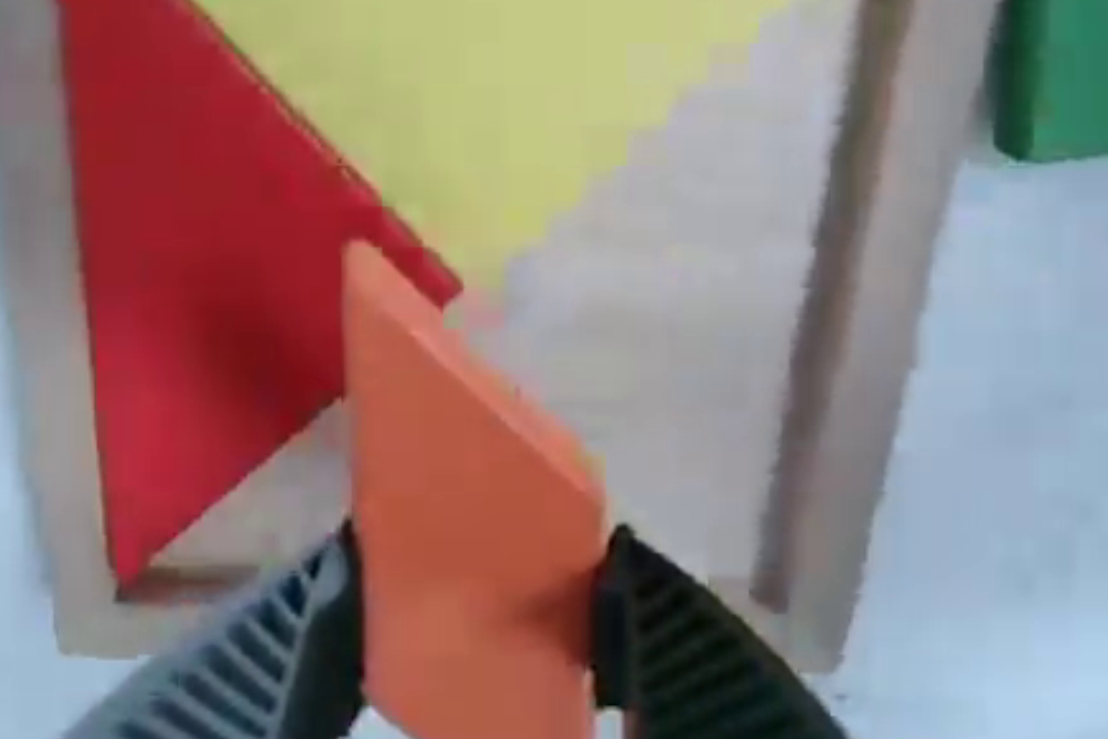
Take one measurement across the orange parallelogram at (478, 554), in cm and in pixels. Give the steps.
True span ≈ 2.6 cm
Edges: (363, 562), (605, 546)
Span in pixels = sqrt((605 - 363)^2 + (562 - 546)^2) = 243 px
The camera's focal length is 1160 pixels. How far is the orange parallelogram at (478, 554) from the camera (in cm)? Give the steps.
Depth = focal length * true span / span in pixels = 1160 * 2.6 / 243 = 12.4 cm
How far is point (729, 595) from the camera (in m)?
0.173
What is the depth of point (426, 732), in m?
0.132
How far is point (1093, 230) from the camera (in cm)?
15.0
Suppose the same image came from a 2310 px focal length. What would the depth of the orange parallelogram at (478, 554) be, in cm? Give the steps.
Depth = focal length * true span / span in pixels = 2310 * 2.6 / 243 = 24.7 cm
